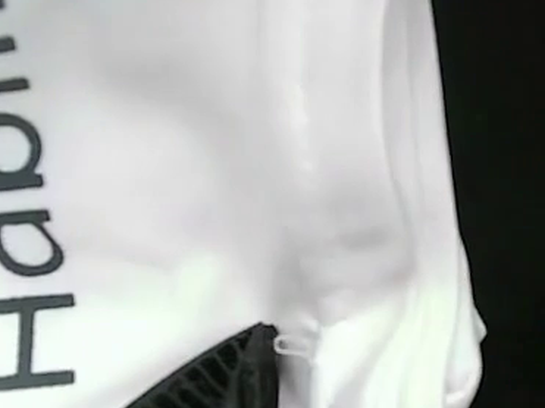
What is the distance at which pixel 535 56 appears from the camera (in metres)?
0.126

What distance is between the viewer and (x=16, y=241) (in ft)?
0.477

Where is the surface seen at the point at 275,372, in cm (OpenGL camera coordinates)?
(0.1, -3.2, -12.7)

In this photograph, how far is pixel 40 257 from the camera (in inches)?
5.69

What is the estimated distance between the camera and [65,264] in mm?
144

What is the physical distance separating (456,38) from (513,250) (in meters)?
0.042

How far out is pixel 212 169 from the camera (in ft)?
0.455

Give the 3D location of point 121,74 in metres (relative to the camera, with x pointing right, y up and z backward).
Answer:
(-0.032, 0.027, -0.142)

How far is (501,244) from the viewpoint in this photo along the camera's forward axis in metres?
0.127

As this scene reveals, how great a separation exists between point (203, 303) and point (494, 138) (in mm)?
67

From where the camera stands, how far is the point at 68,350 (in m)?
0.141

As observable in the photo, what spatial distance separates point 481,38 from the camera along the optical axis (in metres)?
0.129

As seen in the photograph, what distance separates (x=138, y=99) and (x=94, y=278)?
0.039 m

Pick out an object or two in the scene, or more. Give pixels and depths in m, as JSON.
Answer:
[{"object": "white shirt", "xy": [124, 119], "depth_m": 0.142}]
